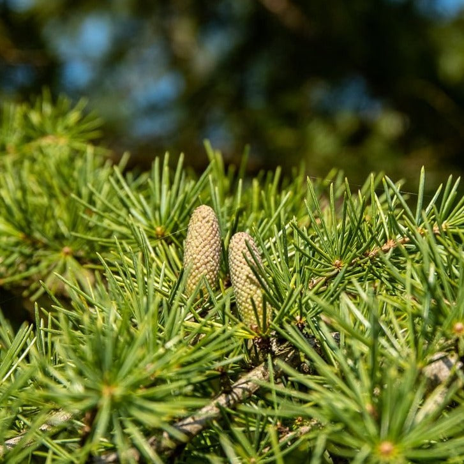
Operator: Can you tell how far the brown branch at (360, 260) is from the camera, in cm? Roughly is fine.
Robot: 42 centimeters.
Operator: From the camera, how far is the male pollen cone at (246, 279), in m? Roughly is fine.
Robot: 0.39 meters.
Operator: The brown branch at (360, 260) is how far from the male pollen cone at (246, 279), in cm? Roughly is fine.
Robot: 6 centimeters.
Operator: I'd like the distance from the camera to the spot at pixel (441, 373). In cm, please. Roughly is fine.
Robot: 35 centimeters.
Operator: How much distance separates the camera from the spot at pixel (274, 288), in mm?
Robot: 390 millimeters.
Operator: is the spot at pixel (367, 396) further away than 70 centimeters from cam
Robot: No.
